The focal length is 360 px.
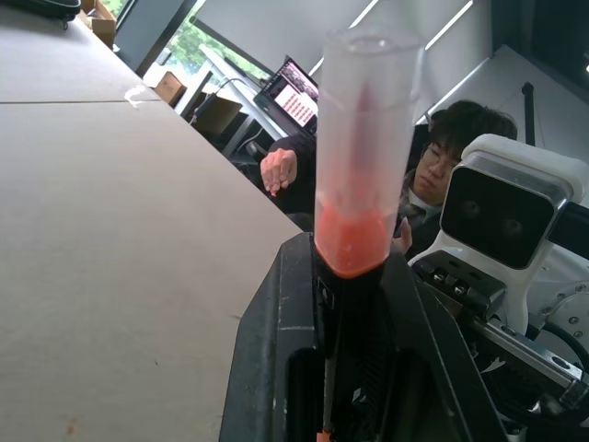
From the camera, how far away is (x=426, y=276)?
0.540 ft

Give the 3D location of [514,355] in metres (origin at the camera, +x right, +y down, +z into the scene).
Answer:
(0.086, 0.052, 0.139)

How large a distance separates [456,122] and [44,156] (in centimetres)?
91.6

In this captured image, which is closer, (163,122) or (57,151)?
(57,151)

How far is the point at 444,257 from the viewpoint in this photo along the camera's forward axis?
175 millimetres

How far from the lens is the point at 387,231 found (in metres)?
0.066

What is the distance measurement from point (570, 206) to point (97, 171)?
355 millimetres

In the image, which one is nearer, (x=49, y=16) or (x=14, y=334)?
(x=14, y=334)

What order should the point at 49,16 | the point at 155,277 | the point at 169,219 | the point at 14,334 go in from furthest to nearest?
the point at 49,16 → the point at 169,219 → the point at 155,277 → the point at 14,334

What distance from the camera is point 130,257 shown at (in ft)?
0.949

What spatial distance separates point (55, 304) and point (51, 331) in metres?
0.019

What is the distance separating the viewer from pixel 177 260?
0.328 meters

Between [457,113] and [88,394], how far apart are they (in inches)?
39.14

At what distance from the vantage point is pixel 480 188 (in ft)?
0.476

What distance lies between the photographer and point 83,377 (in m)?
0.199

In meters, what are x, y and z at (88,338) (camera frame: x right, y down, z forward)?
(-0.124, 0.070, 0.217)

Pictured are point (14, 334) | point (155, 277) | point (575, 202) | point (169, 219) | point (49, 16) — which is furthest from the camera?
point (49, 16)

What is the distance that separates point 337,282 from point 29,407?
18.6cm

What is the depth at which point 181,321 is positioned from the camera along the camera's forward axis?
28.0cm

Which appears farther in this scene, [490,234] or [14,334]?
[14,334]

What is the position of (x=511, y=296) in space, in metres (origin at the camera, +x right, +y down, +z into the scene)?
(0.093, 0.032, 0.155)

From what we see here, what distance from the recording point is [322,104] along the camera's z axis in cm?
6.3

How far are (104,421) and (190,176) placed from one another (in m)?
0.328
